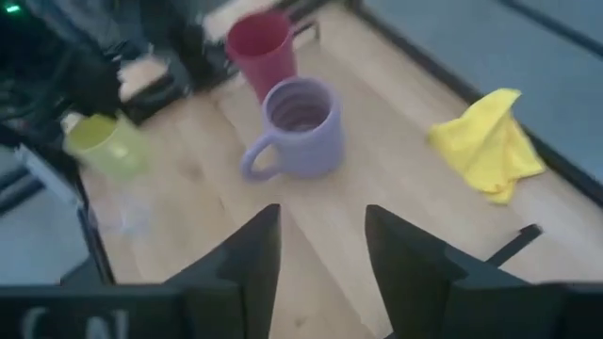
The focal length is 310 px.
**Question:** If paint floods the photo upward from the bottom, does the handle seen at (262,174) stay clear of it longer than the lilac mug?
A. no B. yes
**Answer:** A. no

**Question:** In the camera's view, which direction should the gripper travel to reach the handle, left or right?
A. left B. right
**Answer:** A. left

**Question:** If the handle were moved across to the opposite side of the gripper, which way would it go in the image, left or right?
A. right B. left
**Answer:** A. right

